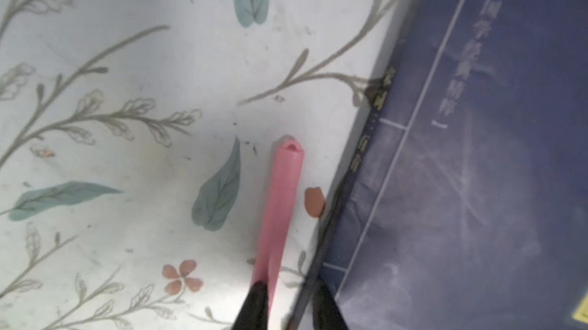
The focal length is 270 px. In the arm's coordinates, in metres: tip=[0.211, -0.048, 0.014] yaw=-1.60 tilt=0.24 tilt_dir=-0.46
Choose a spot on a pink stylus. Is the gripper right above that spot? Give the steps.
Pink stylus: at (289, 156)
Where the gripper would land: (291, 280)
Offset right in the image ≈ -0.001 m
Offset up in the image ≈ 0.047 m
Image right, in the arm's axes = (cos(yaw), sin(yaw)) = (cos(-1.60), sin(-1.60)) = (-0.029, -1.000)
Image up, in the arm's axes = (-sin(yaw), cos(yaw)) = (1.000, -0.029)
Move = offset right × image right + offset up × image up = -0.001 × (-0.029, -1.000) + 0.047 × (1.000, -0.029) = (0.047, 0.000) m
Goal = tip + move = (0.211, -0.048) + (0.047, 0.000) = (0.258, -0.048) m
Distance to move = √(0.047² + 0.000²) = 0.047 m
Lined up (within 0.02 m)? 0.047 ≥ 0.02, so no
